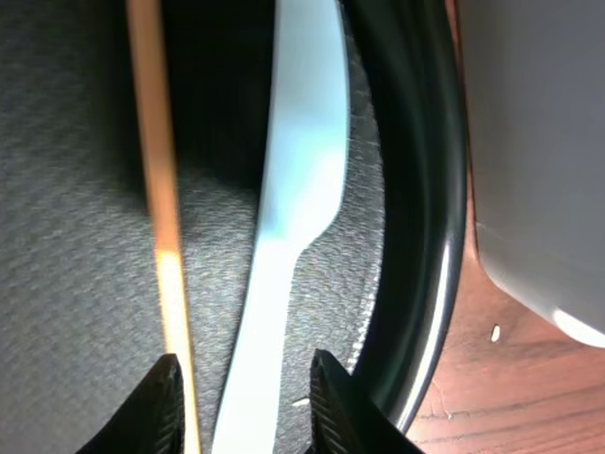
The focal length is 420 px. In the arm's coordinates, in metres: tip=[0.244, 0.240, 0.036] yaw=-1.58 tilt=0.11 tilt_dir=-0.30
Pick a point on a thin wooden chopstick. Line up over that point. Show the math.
Thin wooden chopstick: pixel (147, 52)
Where the gripper would land: (249, 303)
Error right in the image ≈ -0.026 m
Error up in the image ≈ 0.072 m
Image right, in the arm's axes = (cos(yaw), sin(yaw)) = (cos(-1.58), sin(-1.58)) = (-0.009, -1.000)
Image up, in the arm's axes = (-sin(yaw), cos(yaw)) = (1.000, -0.009)
Move = error right × image right + error up × image up = -0.026 × (-0.009, -1.000) + 0.072 × (1.000, -0.009) = (0.072, 0.025) m
Target = tip + move = (0.244, 0.240) + (0.072, 0.025) = (0.316, 0.265) m
Distance to move = √(0.072² + 0.025²) = 0.076 m
Lined up before the move (within 0.02 m)? 0.076 ≥ 0.02, so no
